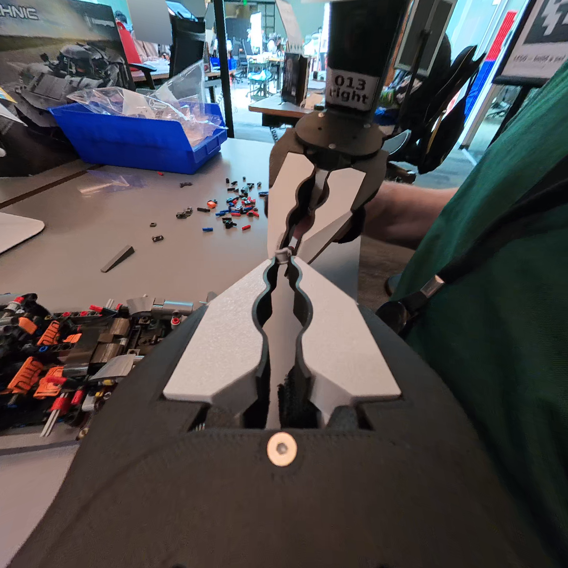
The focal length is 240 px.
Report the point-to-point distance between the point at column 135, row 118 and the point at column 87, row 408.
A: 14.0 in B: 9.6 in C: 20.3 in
C: 20.3 in
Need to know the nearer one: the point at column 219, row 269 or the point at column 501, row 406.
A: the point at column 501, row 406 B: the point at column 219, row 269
A: the point at column 501, row 406
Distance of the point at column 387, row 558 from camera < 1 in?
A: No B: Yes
A: No
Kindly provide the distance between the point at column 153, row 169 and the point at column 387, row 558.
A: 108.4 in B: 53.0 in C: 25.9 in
C: 25.9 in
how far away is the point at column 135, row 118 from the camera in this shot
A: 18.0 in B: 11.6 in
A: 18.0 in
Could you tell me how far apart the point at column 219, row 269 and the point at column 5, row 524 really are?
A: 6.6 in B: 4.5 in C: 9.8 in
C: 9.8 in
